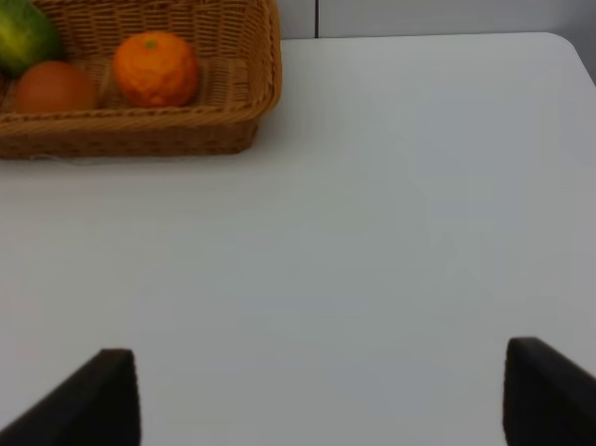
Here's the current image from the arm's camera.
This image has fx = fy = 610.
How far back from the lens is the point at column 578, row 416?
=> 102 millimetres
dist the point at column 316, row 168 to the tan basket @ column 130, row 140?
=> 160 millimetres
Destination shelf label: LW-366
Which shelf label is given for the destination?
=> The destination shelf label is LW-366.
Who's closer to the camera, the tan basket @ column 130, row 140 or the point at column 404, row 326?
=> The point at column 404, row 326
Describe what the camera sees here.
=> A mostly bare white surface fills the view, with a brown woven basket holding produce in the top left corner. Inside the basket are a bright orange round item, a reddish-brown round item and something green. Two dark, blurry gripper tips show at the bottom corners.
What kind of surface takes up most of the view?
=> A plain white tabletop
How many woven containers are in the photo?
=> Just one
